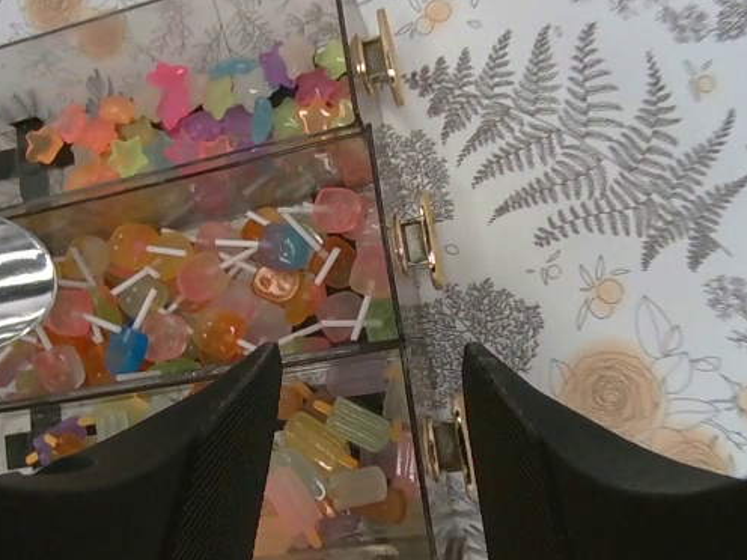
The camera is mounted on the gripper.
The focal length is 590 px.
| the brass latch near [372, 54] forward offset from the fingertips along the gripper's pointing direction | 15.0 cm |
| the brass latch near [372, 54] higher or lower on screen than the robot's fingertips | higher |
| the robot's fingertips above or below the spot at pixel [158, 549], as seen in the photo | above |
